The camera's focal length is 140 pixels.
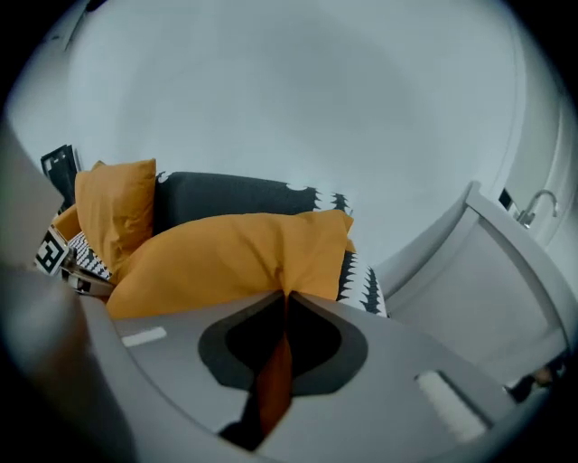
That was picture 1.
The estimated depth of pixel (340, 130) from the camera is 9.1 inches.
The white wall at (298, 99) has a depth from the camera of 8.3 inches.
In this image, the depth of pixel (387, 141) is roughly 8.7 inches.
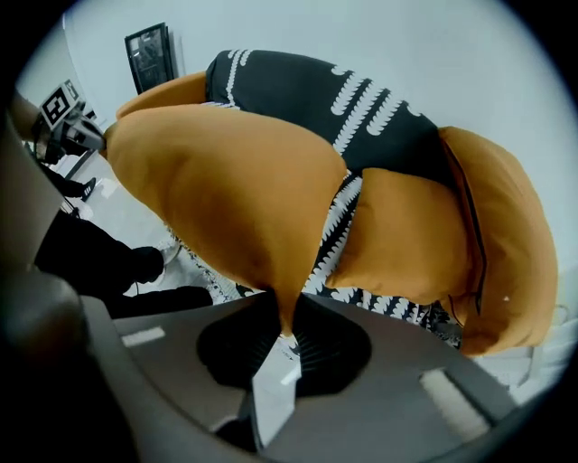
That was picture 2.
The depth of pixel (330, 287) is 9.8 inches.
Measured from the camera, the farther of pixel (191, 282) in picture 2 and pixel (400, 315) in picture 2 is pixel (191, 282) in picture 2.
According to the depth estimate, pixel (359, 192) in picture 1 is 11.6 inches from the camera.
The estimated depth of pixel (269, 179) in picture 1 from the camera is 12.3 inches.
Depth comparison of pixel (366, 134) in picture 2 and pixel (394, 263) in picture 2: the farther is pixel (366, 134) in picture 2.
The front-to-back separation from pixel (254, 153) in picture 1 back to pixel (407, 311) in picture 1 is 5.1 inches.
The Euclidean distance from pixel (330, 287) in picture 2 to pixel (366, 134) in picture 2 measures 17.6 inches.
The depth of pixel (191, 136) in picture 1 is 10.8 inches.
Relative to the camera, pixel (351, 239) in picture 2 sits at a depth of 10.2 inches.
